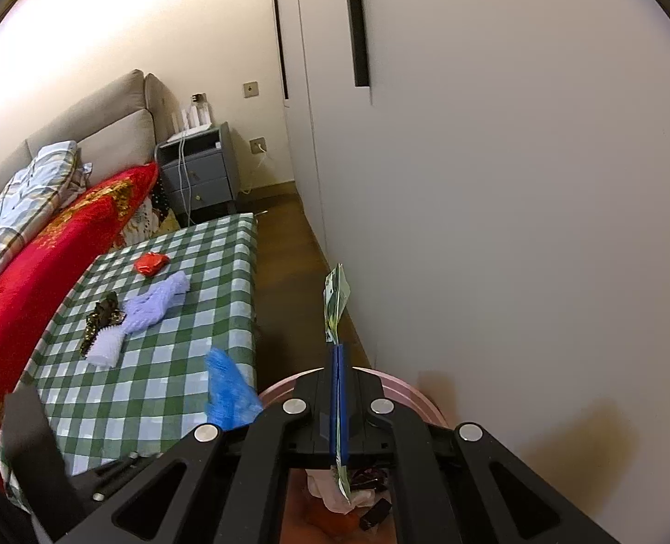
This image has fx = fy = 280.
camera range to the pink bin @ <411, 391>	30 cm
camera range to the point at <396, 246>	32 cm
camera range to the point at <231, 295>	41 cm
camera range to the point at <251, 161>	152 cm
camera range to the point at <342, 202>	55 cm
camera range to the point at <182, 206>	120 cm
